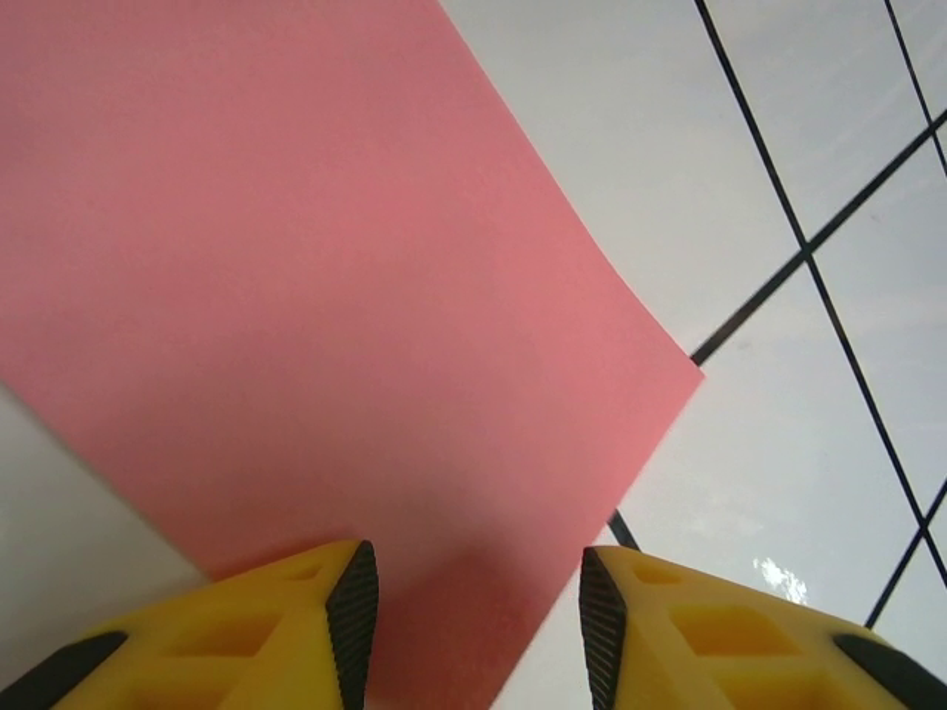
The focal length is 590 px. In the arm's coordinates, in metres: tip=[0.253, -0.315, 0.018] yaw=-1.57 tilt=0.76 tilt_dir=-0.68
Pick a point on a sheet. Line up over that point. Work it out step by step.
Sheet: at (296, 296)
Where the gripper would land: (445, 557)
Error right in the image ≈ -0.028 m
Error up in the image ≈ 0.044 m
Image right, in the arm's axes = (cos(yaw), sin(yaw)) = (cos(-1.57), sin(-1.57)) = (0.001, -1.000)
Image up, in the arm's axes = (-sin(yaw), cos(yaw)) = (1.000, 0.001)
Move = error right × image right + error up × image up = -0.028 × (0.001, -1.000) + 0.044 × (1.000, 0.001) = (0.044, 0.028) m
Target = tip + move = (0.253, -0.315) + (0.044, 0.028) = (0.297, -0.287) m
Length of the move = √(0.044² + 0.028²) = 0.052 m
Already lined up (within 0.02 m)? 0.052 ≥ 0.02, so no
